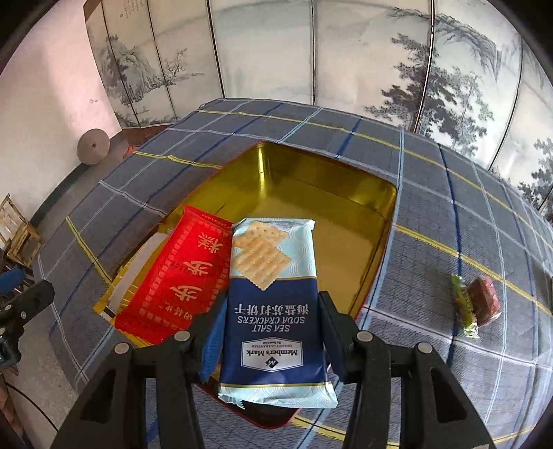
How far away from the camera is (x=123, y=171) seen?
34.2cm

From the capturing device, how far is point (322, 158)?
22.2cm

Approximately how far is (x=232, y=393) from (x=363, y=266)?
0.162 m

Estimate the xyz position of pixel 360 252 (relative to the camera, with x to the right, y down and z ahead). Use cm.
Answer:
(8.9, 1.3, 20.2)

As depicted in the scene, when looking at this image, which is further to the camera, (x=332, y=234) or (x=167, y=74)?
(x=167, y=74)

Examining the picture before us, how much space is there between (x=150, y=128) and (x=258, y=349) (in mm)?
1936

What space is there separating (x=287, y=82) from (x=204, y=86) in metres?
0.498

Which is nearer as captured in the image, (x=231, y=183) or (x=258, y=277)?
(x=258, y=277)

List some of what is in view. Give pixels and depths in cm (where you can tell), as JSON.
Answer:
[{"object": "red snack packet", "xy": [180, 276], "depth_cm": 12.1}, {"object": "blue soda cracker pack", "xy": [273, 297], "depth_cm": 11.1}, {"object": "gold tin", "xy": [345, 193], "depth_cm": 23.7}, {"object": "green packet", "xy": [463, 303]}, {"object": "plaid tablecloth", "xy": [432, 241], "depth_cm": 20.2}, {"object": "painted folding screen", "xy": [311, 51]}]

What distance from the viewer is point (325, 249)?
207 mm

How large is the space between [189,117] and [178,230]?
48.9cm

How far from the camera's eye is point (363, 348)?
6.9cm

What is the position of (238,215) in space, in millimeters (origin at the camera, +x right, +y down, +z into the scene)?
(-39, -28, 240)

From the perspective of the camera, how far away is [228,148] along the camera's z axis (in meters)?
0.340

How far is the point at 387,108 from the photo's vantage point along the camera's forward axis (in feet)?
2.268

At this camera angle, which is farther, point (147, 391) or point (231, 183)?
point (231, 183)

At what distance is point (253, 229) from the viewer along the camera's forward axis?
14.1cm

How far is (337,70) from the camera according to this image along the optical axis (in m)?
0.677
